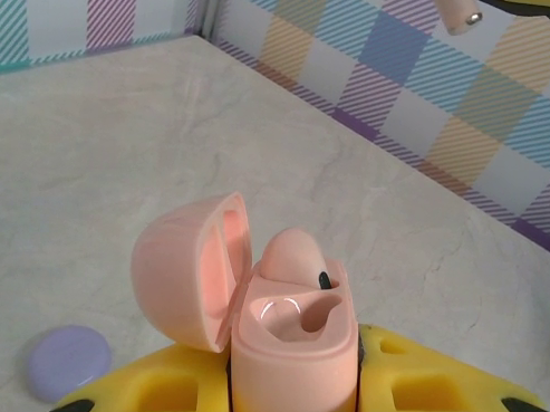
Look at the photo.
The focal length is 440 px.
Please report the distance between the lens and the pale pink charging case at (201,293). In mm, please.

About 64 millimeters.

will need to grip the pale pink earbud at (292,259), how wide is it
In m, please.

0.012 meters

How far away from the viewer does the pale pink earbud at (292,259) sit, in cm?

Close to 8.5 centimeters.

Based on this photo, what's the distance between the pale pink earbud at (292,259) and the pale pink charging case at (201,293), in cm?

2.5 centimeters or so.

